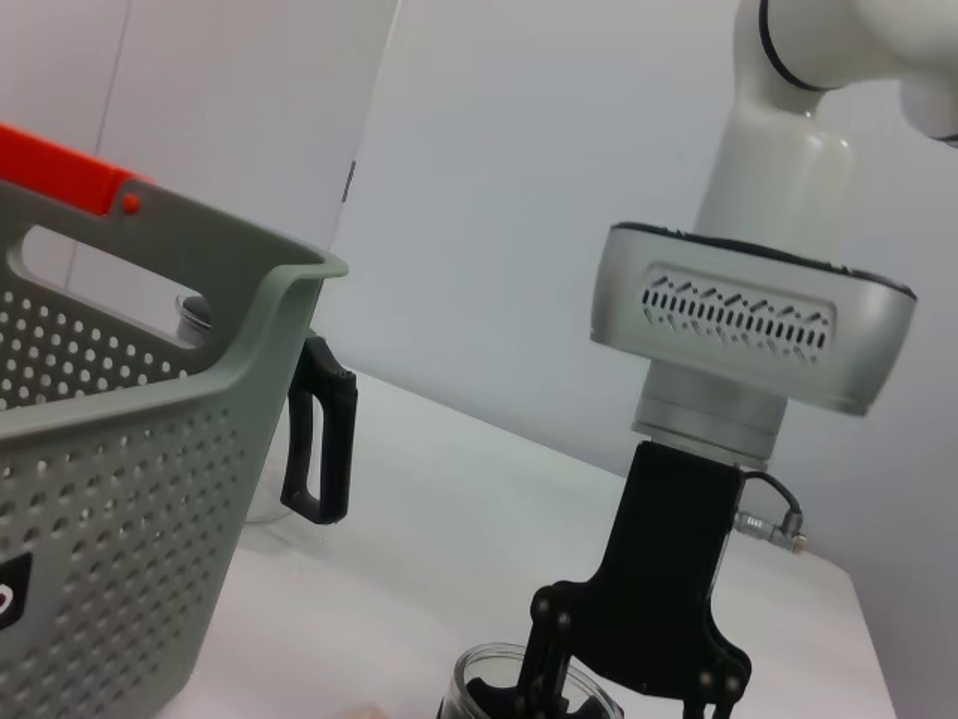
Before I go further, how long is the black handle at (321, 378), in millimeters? It measures roughly 105 millimeters.
